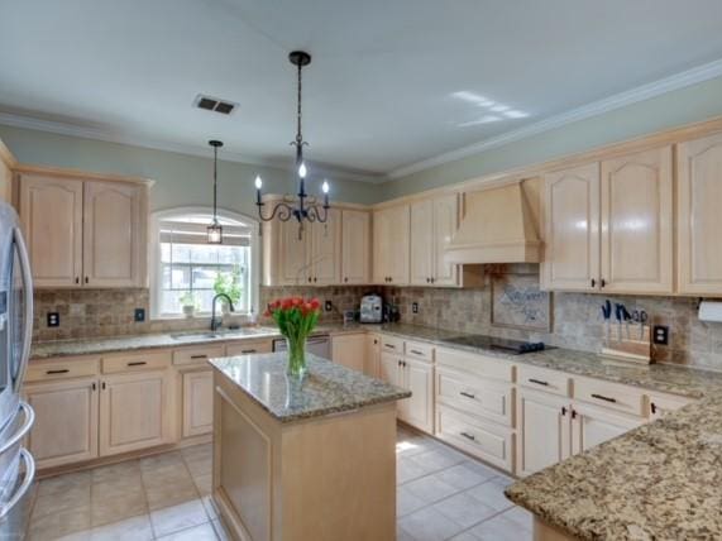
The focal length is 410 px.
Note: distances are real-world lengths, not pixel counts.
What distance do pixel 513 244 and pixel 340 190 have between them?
2616 mm

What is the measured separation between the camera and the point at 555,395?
2.71 meters

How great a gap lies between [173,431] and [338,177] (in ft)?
10.8

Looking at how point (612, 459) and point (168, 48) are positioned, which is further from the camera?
point (168, 48)

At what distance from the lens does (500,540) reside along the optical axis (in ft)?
7.74

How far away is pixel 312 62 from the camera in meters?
2.51

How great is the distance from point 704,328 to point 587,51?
1.84m

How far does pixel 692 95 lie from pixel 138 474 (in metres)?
4.73

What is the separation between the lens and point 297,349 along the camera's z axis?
7.48ft

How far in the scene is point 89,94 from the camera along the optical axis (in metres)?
2.94

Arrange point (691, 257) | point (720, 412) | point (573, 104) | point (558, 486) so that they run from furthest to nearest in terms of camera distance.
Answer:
point (573, 104) > point (691, 257) > point (720, 412) > point (558, 486)

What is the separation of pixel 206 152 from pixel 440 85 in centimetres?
254

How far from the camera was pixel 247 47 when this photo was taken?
2347mm

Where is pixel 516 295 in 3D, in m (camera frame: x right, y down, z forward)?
(1.39, 0.22, 3.66)

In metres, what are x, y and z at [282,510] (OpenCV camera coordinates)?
(-0.33, 1.00, 1.71)

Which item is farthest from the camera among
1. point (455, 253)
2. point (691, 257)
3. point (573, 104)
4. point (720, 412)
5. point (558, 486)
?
point (455, 253)

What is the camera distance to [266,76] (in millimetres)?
2696

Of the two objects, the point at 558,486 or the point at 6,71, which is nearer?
the point at 558,486

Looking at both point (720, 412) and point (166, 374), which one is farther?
point (166, 374)

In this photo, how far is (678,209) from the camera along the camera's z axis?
7.89 feet

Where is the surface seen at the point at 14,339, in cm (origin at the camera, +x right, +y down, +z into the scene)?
(-174, 35, 206)

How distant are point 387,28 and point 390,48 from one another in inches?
7.8

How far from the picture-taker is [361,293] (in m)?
5.25
